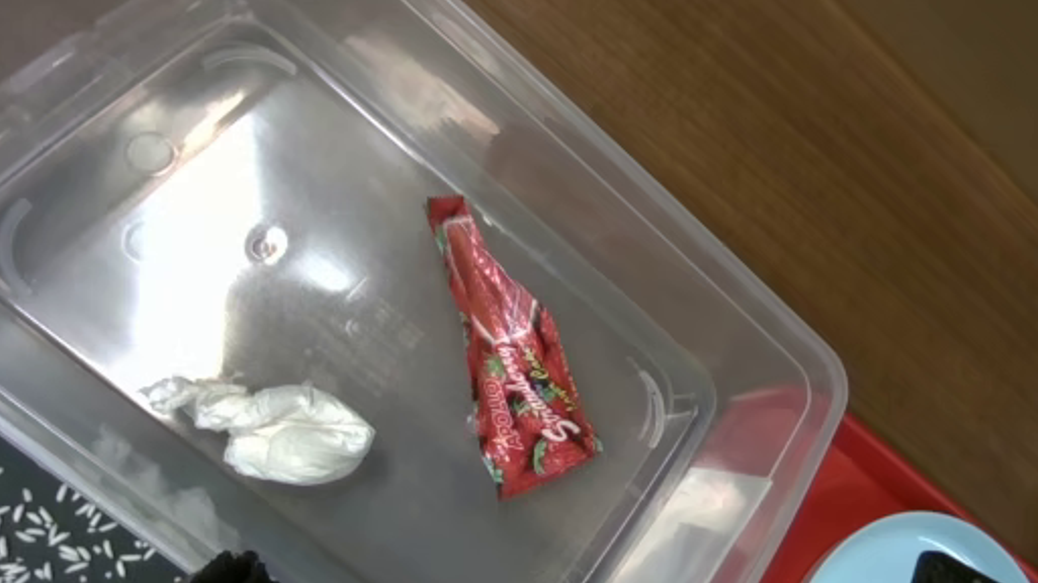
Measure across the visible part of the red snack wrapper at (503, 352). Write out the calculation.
Real size: about 13.5 cm
Edge pixels: (446, 197), (551, 478)
Size in pixels = sqrt((551 - 446)^2 + (478 - 197)^2) = 300 px
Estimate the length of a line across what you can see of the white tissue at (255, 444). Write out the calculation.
Real size: about 3.2 cm
Edge pixels: (253, 476), (259, 392)
Size in pixels = sqrt((259 - 253)^2 + (476 - 392)^2) = 84 px
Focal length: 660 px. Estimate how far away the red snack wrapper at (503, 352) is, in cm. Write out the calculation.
Distance from the camera = focal length * real size / size in pixels = 660 * 13.5 / 300 = 29.7 cm
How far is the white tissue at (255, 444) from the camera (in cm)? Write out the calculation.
Distance from the camera = focal length * real size / size in pixels = 660 * 3.2 / 84 = 25.1 cm
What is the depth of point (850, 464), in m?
0.361
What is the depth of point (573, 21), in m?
0.360
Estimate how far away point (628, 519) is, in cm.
31.5
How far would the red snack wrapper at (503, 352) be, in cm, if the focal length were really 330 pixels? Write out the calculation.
Distance from the camera = focal length * real size / size in pixels = 330 * 13.5 / 300 = 14.8 cm
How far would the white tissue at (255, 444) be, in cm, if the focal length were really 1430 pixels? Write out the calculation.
Distance from the camera = focal length * real size / size in pixels = 1430 * 3.2 / 84 = 54.5 cm
